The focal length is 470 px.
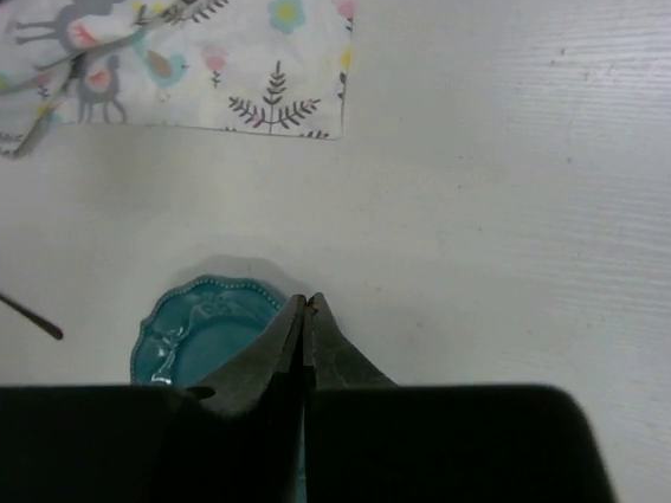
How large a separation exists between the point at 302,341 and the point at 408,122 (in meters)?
0.213

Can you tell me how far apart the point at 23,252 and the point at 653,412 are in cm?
53.2

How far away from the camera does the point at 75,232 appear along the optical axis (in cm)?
42.1

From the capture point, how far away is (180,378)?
0.382 metres

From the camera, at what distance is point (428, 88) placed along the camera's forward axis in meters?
0.278

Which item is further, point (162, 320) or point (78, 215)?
point (78, 215)

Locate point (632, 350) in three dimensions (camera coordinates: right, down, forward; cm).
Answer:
(16.0, 5.4, 25.5)

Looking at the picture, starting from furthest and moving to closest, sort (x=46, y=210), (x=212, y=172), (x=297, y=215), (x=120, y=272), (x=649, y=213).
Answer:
1. (x=46, y=210)
2. (x=120, y=272)
3. (x=212, y=172)
4. (x=297, y=215)
5. (x=649, y=213)

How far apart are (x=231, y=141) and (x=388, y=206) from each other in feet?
0.421

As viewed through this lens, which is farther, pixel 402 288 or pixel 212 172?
pixel 212 172

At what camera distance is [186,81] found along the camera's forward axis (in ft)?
1.142

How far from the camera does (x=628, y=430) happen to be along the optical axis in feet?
0.857

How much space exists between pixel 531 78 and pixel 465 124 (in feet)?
0.137

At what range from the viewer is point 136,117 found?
1.224ft

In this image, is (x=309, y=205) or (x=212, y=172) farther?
(x=212, y=172)

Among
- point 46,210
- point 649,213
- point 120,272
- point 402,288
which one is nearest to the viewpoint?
point 649,213

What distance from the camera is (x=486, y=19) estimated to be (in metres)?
0.260

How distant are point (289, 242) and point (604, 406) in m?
0.216

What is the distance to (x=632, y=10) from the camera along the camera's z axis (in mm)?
234

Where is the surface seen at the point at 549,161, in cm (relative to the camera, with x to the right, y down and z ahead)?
(11.8, -4.9, 25.8)

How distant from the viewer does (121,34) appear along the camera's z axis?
368 mm

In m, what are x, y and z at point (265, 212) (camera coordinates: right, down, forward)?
(-0.050, -0.028, 0.336)

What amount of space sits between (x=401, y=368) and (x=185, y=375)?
182mm
